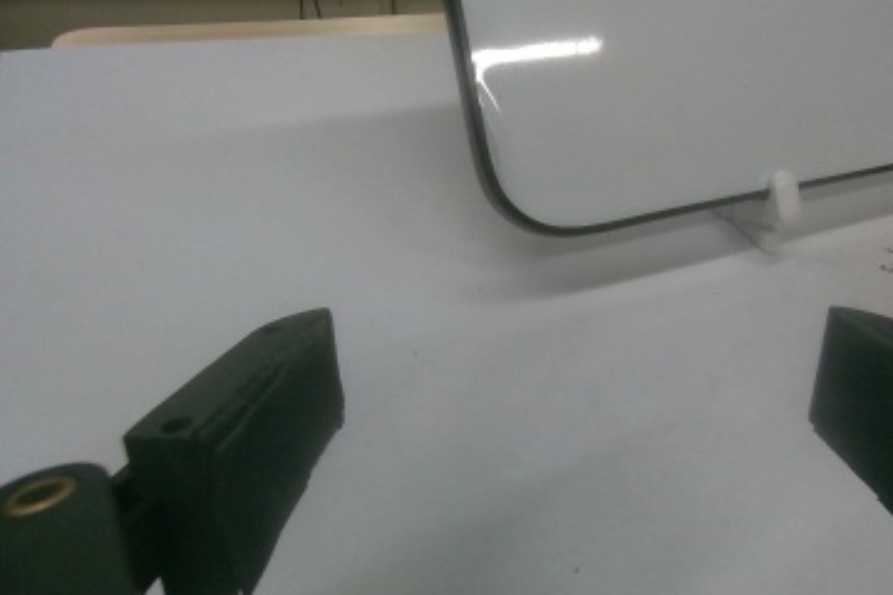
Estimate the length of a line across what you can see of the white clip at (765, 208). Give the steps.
Actual span ≈ 3.3 cm
Opposite edges: (743, 235), (793, 176)
Apparent span = √((793 − 743)² + (235 − 176)²) = 77 px
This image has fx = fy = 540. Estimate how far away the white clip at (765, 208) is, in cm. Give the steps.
Depth = focal length × actual span ÷ apparent span = 540 × 3.3 ÷ 77 = 23.1 cm
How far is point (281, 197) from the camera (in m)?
0.242
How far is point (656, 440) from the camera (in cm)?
17.3
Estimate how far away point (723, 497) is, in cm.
16.1
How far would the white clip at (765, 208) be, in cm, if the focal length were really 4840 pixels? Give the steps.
Depth = focal length × actual span ÷ apparent span = 4840 × 3.3 ÷ 77 = 207.4 cm
